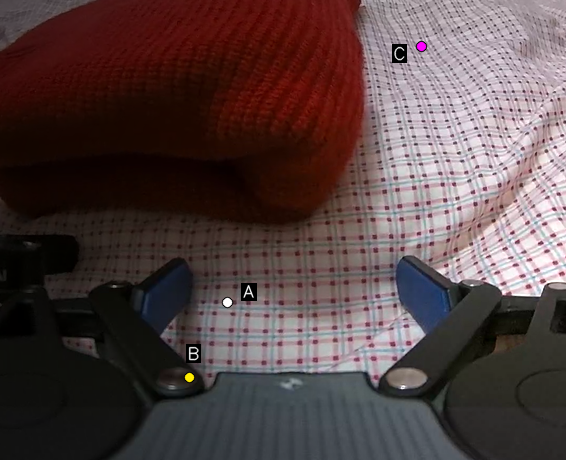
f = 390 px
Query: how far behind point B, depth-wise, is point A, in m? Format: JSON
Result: {"value_m": 0.090}
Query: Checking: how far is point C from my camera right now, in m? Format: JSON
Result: {"value_m": 0.245}
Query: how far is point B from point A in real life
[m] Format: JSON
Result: {"value_m": 0.090}
